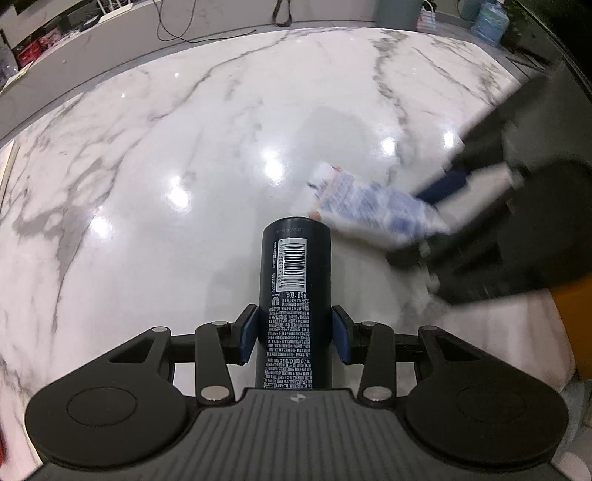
point-to-point distance the dark can near [295, 296]–the marble desk near [155, 156] ... 21.5cm
depth order the surface at [96, 232] vs the marble desk near [155, 156] - farther ... The marble desk near [155, 156]
the dark can near [295, 296] depth value ... 13.6cm
the surface at [326, 96] distance from lens ... 28.7cm
which farther the surface at [201, 244] vs the surface at [391, 207] ... The surface at [201, 244]
estimated depth of the surface at [481, 341] ... 18.1cm
the surface at [384, 106] depth from viewpoint ... 28.6cm
measured distance the surface at [481, 341] to the surface at [201, 244] ... 24.2cm
